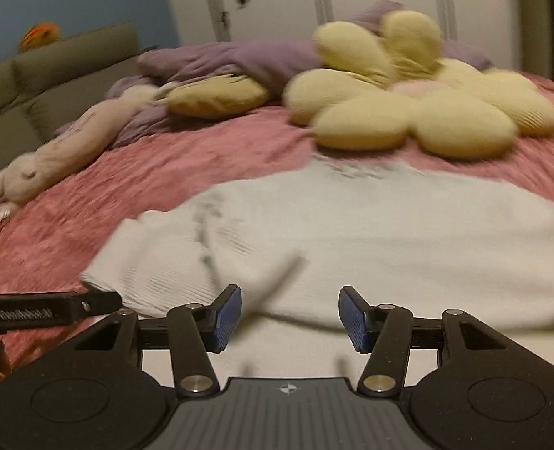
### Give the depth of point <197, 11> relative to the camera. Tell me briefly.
Roughly 193.7 centimetres.

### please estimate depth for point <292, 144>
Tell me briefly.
Looks like 49.3 centimetres.

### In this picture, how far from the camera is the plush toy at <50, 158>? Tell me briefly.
Estimated at 64.6 centimetres.

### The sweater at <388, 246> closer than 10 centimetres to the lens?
no

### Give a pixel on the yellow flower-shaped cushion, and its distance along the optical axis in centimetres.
<409, 104>, 42.7 centimetres

